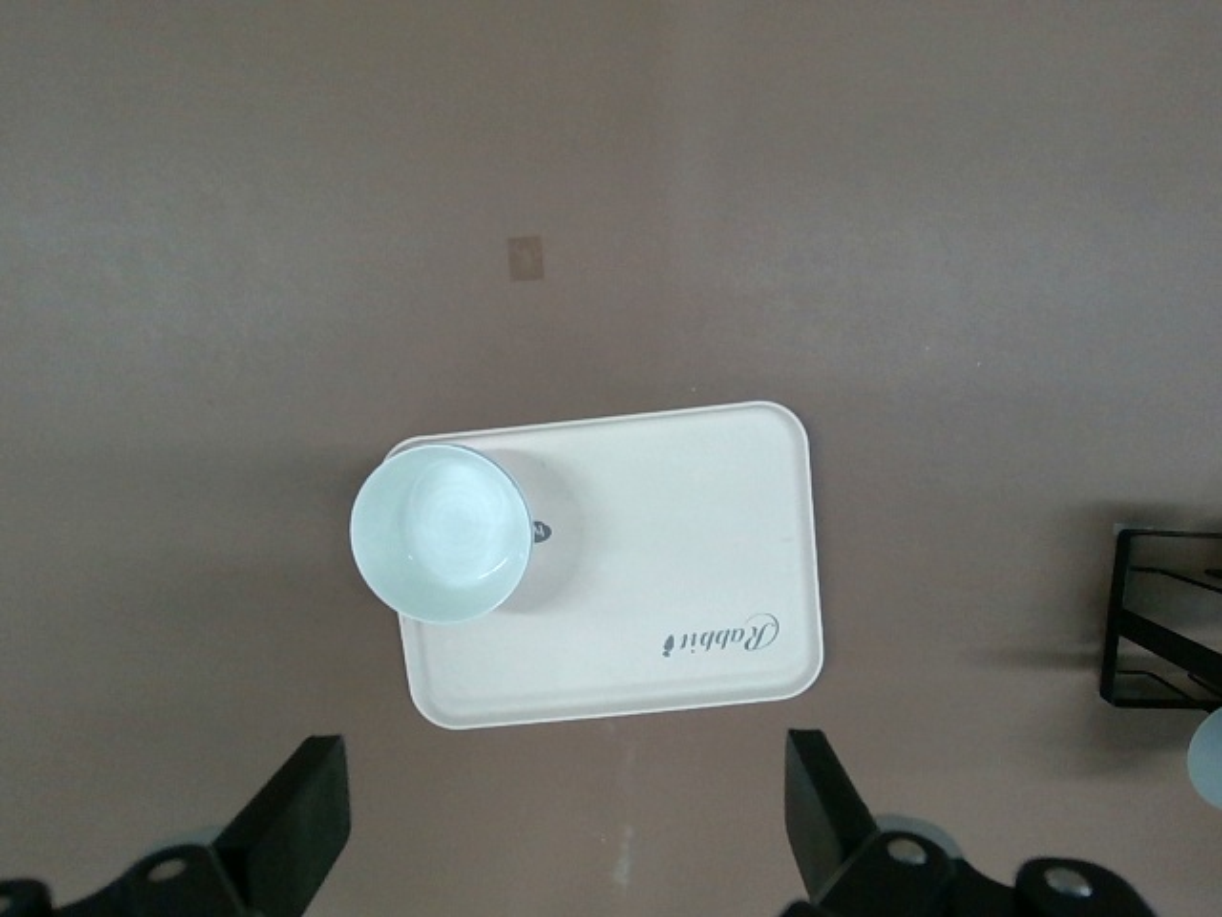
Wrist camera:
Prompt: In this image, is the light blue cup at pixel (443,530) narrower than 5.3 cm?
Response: no

